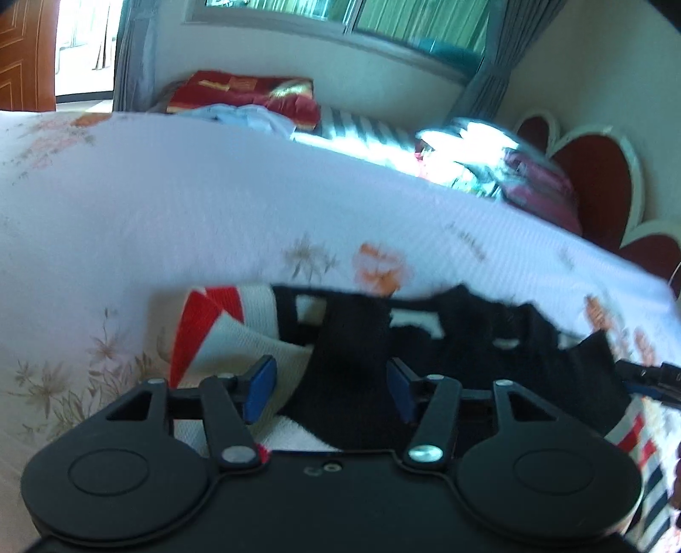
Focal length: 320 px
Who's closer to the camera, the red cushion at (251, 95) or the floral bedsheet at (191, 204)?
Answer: The floral bedsheet
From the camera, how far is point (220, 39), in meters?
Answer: 1.179 meters
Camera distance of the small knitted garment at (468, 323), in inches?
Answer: 9.3 inches
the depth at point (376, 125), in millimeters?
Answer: 1477 millimeters
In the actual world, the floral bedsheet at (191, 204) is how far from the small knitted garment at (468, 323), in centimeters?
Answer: 24.9 centimeters
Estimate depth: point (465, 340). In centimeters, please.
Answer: 22.4 centimeters
